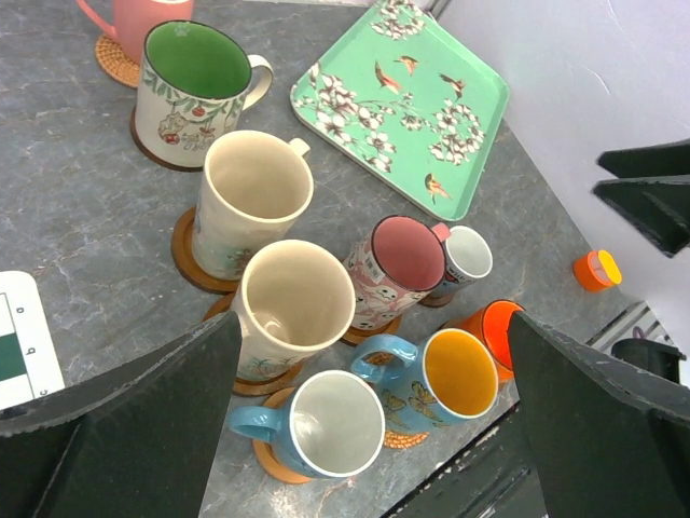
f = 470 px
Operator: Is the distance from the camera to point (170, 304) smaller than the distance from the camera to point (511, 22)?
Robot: yes
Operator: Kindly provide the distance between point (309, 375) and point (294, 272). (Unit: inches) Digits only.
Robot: 5.6
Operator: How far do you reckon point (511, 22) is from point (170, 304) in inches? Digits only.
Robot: 31.6
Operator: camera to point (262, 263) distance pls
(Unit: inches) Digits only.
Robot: 14.8
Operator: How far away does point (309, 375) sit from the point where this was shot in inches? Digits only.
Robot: 19.5
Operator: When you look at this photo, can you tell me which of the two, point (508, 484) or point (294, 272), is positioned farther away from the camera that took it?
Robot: point (508, 484)
